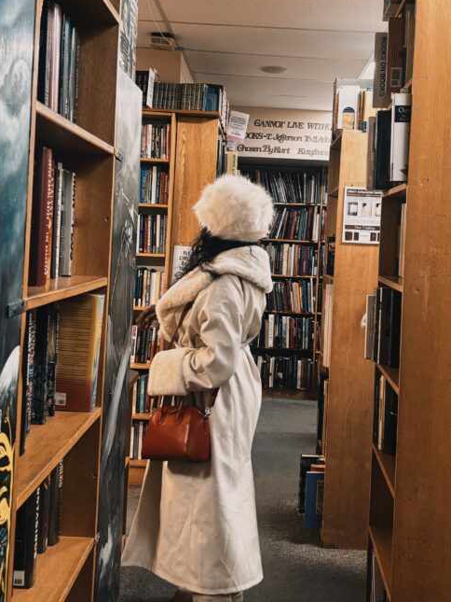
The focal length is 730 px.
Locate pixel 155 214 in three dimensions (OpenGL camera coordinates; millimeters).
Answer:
(-423, 525, -4382)

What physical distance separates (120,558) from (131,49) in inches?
57.1

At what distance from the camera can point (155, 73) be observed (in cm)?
422

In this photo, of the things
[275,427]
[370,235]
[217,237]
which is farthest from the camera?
[275,427]

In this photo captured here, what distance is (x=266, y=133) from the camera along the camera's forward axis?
6.72 m

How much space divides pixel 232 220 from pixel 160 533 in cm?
107

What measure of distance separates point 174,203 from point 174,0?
46.0 inches

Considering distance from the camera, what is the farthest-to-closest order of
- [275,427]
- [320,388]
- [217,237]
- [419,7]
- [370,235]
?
1. [275,427]
2. [320,388]
3. [370,235]
4. [217,237]
5. [419,7]

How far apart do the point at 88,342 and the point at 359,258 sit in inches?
82.7

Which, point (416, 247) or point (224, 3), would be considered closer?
point (416, 247)

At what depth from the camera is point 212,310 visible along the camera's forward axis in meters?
2.32

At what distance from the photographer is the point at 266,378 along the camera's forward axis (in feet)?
23.2

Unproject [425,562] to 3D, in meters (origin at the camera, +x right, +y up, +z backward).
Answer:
(0.51, -0.66, -1.87)

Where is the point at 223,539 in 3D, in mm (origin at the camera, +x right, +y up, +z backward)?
(-5, -765, -2415)

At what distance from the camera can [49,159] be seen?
1.35 m

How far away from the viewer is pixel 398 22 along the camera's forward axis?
222cm

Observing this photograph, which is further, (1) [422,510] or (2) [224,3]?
(2) [224,3]

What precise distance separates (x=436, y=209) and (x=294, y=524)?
8.12 ft

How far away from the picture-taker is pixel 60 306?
1.60 m

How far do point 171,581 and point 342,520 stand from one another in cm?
132

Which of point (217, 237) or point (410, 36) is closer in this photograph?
point (410, 36)

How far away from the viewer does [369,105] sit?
11.7 ft

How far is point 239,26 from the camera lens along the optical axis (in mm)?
4074
